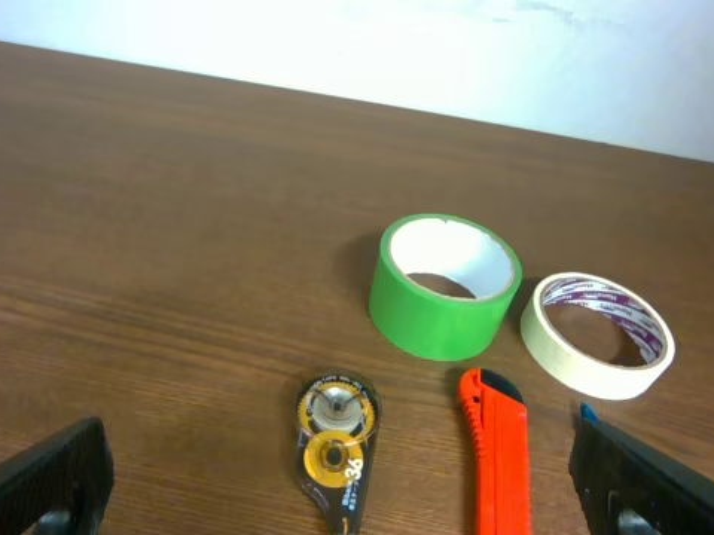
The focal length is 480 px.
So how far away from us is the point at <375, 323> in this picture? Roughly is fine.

I'd estimate 0.32 m.

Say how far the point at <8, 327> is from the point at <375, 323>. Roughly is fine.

Around 0.22 m.

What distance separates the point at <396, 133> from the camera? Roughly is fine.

0.54 m, roughly.

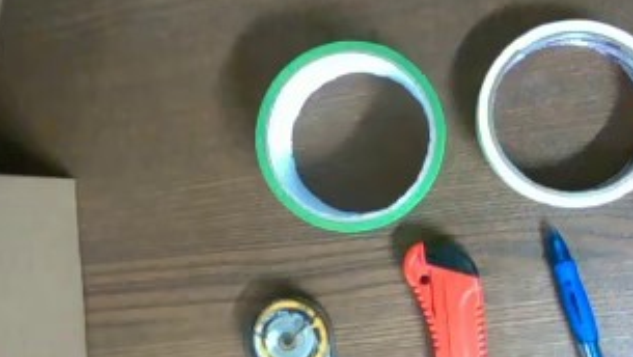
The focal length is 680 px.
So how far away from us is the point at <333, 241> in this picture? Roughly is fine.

I'd estimate 0.37 m.

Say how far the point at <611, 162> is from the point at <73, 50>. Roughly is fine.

Around 0.31 m.

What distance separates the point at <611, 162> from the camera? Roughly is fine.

0.34 m, roughly.

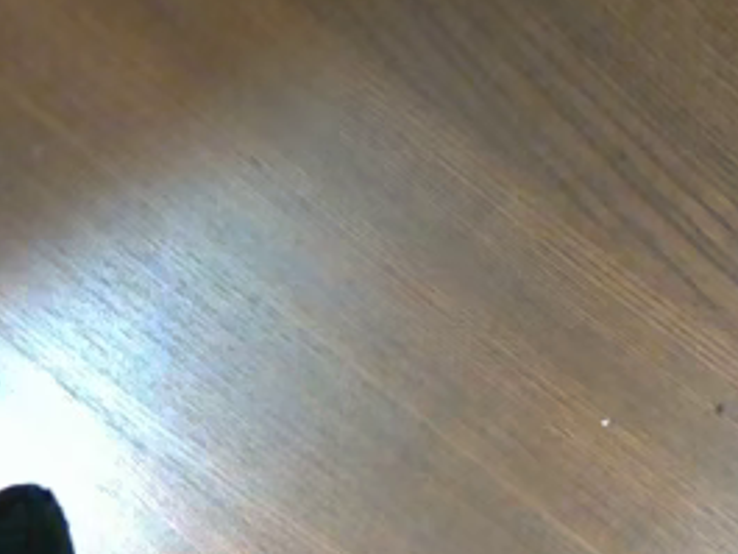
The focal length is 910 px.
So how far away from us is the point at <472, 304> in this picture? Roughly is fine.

I'd estimate 0.31 m.

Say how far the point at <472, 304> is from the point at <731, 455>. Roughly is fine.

Around 0.10 m.

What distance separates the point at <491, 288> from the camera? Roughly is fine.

0.30 m, roughly.

